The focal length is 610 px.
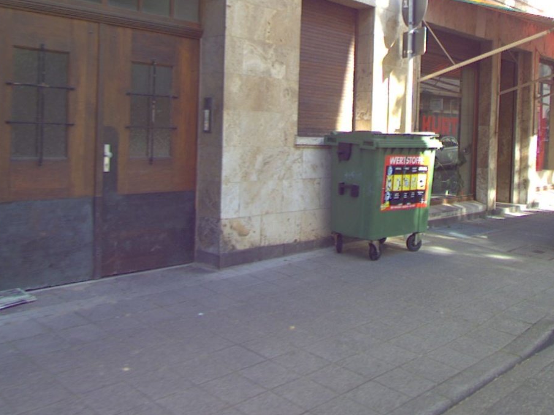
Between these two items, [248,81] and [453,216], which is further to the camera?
[453,216]

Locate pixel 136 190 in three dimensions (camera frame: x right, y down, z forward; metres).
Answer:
(-1.31, -0.16, 5.68)

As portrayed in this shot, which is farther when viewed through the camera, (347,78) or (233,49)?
(347,78)

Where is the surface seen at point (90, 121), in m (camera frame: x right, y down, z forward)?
(-1.62, -0.72, 5.22)

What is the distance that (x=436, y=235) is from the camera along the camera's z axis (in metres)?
7.96

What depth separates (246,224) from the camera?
243 inches

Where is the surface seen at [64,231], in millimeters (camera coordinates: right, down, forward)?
(-1797, 191, 5150)

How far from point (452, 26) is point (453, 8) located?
274mm

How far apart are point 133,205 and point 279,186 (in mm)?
1618

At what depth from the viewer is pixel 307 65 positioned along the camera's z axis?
23.1ft

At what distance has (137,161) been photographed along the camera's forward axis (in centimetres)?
563

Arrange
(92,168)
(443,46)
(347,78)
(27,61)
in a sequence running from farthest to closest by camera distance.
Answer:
(443,46) → (347,78) → (92,168) → (27,61)

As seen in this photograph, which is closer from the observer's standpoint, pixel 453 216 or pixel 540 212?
pixel 453 216

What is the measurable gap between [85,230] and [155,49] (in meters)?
1.74

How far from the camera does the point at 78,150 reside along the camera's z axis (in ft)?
17.0

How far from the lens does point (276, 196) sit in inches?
254

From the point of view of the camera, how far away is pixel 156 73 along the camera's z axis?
6.78m

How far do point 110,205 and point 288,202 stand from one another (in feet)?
6.53

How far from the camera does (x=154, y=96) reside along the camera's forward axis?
5697 millimetres

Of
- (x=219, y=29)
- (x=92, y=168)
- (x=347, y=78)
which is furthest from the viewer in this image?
(x=347, y=78)

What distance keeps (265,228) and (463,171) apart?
17.7 feet

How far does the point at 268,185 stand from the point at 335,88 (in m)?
1.79

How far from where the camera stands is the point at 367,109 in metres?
7.66
